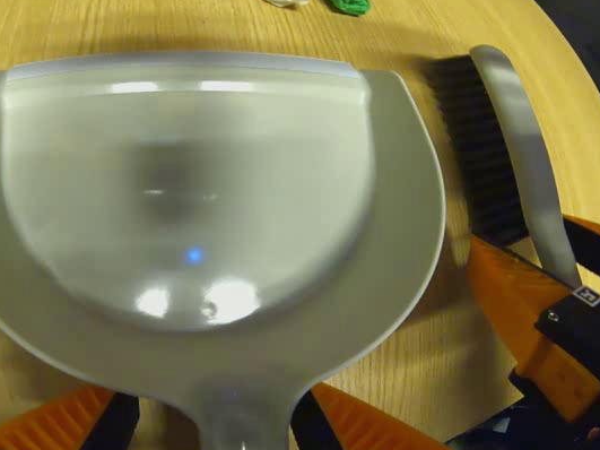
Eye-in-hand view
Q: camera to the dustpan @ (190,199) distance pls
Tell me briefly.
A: Close to 130 millimeters.
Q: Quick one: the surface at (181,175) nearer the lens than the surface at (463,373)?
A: yes
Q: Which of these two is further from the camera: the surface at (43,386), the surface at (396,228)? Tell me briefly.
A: the surface at (396,228)
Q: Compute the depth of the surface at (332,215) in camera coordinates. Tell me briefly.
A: About 152 millimeters.
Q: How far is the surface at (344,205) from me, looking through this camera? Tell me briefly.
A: Somewhere near 154 millimeters.
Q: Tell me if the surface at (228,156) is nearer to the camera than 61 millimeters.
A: no
